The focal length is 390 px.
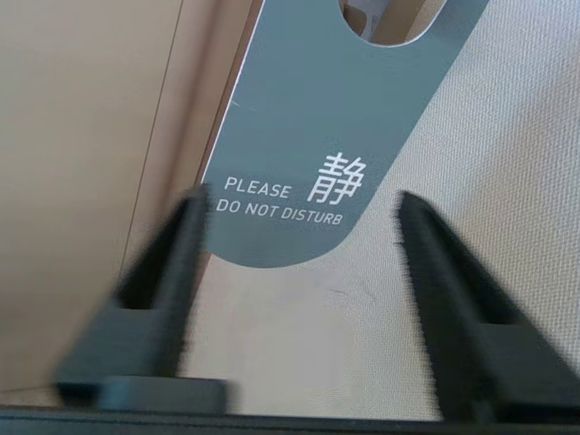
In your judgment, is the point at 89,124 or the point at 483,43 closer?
the point at 483,43

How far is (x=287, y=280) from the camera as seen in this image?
0.298m

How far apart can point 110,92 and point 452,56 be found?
504mm

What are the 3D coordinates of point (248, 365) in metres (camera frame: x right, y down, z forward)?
(-0.039, 0.137, 0.356)

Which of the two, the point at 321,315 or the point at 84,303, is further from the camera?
the point at 84,303

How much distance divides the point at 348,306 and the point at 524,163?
12.4 centimetres

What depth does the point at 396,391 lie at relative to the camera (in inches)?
8.02

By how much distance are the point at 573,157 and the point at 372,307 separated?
11.9 cm

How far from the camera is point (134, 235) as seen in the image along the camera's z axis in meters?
0.710

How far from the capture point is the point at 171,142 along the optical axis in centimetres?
63.6

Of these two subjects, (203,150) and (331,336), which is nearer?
(331,336)

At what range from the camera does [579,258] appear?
13.6 centimetres

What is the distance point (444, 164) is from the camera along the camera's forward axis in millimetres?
181

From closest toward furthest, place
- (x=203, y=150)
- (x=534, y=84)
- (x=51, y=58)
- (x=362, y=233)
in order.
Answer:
(x=534, y=84) < (x=362, y=233) < (x=51, y=58) < (x=203, y=150)

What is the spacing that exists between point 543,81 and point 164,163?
1.944 feet

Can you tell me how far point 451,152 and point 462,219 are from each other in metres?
0.030

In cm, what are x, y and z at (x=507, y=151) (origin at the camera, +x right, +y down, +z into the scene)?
(8.5, -2.6, 15.7)

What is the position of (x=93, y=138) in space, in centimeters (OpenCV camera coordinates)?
(-29.8, -11.9, 57.2)

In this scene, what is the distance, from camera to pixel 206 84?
2.058 feet

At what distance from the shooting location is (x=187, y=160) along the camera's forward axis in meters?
0.699

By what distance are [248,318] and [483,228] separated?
24.1 cm

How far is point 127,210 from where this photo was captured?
671mm

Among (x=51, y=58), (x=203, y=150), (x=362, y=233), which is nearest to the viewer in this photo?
(x=362, y=233)
